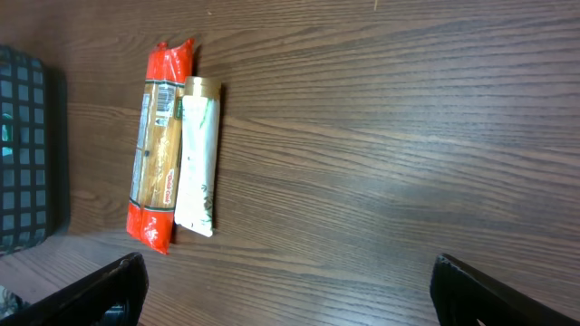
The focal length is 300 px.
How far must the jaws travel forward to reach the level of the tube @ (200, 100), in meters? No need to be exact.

0.30 meters.

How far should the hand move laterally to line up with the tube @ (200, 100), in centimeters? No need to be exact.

11 centimeters to the left.

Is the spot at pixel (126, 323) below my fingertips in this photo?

Yes.

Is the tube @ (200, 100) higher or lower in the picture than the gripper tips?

Higher.

